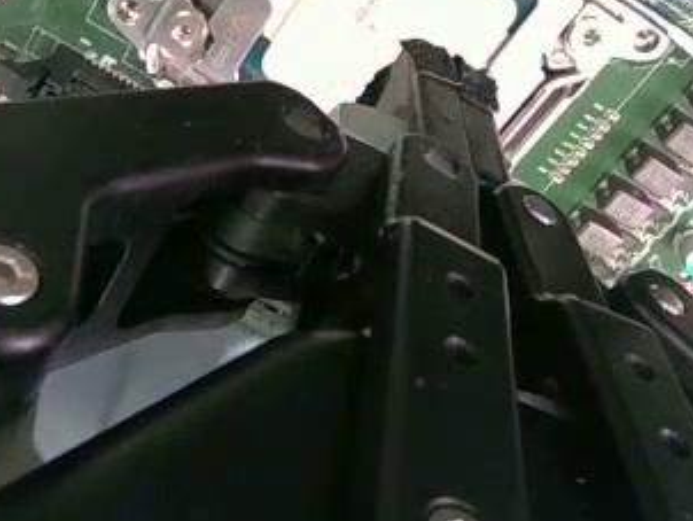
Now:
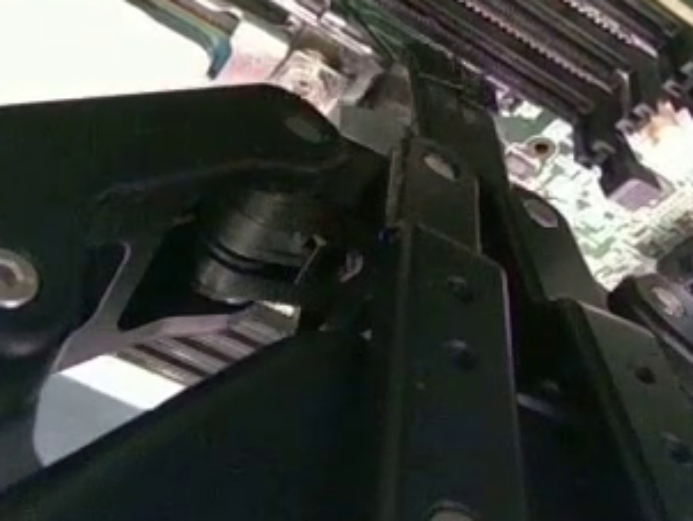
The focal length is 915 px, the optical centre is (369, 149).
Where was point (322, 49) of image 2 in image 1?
[608, 1]
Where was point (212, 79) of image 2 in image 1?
[513, 31]
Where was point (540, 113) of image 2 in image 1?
out of view
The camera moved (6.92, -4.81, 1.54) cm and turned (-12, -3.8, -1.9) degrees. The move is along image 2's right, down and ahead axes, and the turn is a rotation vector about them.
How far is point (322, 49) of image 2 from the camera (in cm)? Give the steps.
Same point in image 1: (608, 1)
Lens distortion: small
Without the rotation = (608, 1) rotated by (12, 3.8, 1.9) degrees = (699, -201)
Shift in x = 699 - 322 = 377 px
Pixels from centre = 699 - 369 = 330 px
Depth = (focal length × move right - pixels from centre × move ahead) / shift = (915 × 6.92 - 330 × 1.54) / 377 = (6331.8 - 508.2) / 377 = 5823.6 / 377 = 15.4 cm
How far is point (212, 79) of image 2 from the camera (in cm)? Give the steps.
Same point in image 1: (513, 31)
Lens distortion: small
Without the rotation = (513, 31) rotated by (12, 3.8, 1.9) degrees = (593, -169)
Shift in x = 593 - 212 = 381 px
Pixels from centre = 593 - 369 = 224 px
Depth = (focal length × move right - pixels from centre × move ahead) / shift = (915 × 6.92 - 224 × 1.54) / 381 = (6331.8 - 344.96) / 381 = 5986.84 / 381 = 15.7 cm
